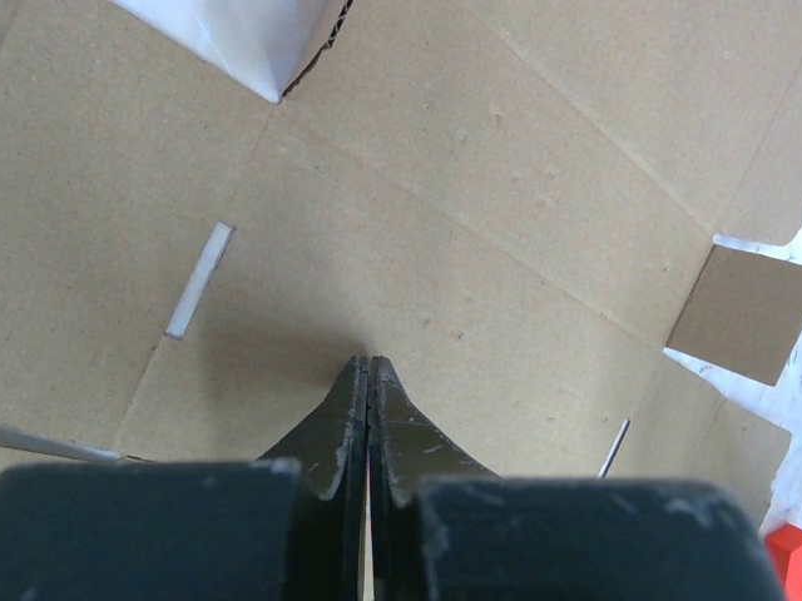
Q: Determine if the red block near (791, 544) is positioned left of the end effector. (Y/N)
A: N
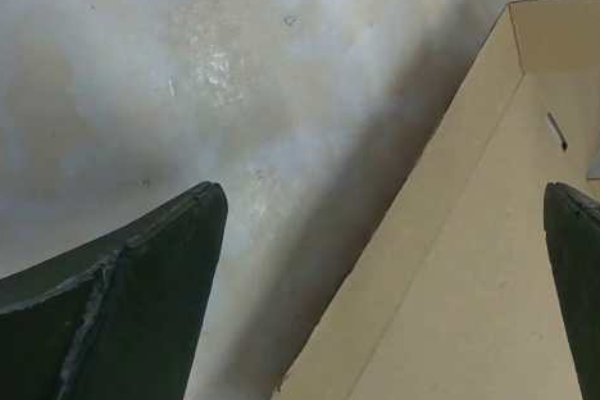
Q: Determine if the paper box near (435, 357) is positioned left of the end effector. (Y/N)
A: N
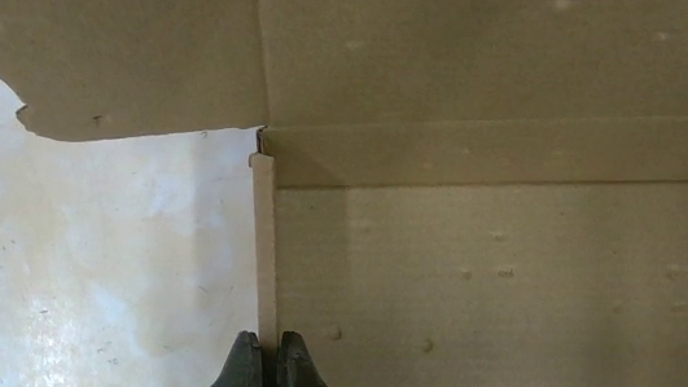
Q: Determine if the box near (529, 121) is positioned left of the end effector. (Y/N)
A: N
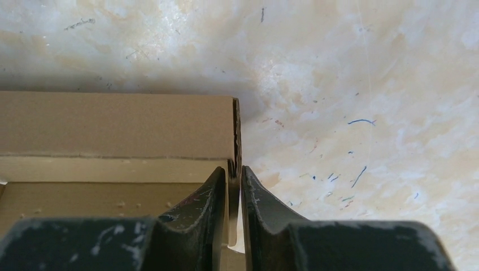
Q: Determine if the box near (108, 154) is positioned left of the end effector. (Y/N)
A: Y
